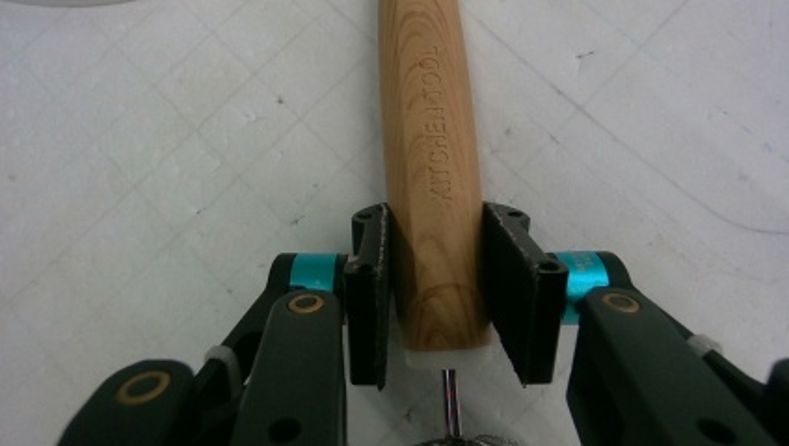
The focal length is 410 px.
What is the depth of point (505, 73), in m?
0.11
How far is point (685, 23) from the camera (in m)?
0.11
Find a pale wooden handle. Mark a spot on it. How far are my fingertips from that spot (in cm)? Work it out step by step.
Where the fingertips would meet: at (426, 253), depth: about 11.2 cm
Pale wooden handle: at (434, 197), depth: about 8.6 cm
Ahead = object depth - fingertip depth = 8.6 - 11.2 = -2.6 cm
Right of the fingertips: about 0.0 cm
Down from the fingertips: about -1.4 cm
Distance = sqrt(ahead^2 + right^2 + down^2) = sqrt((-2.6)^2 + 0.0^2 + (-1.4)^2) = 3.0 cm
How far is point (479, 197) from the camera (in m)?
0.09
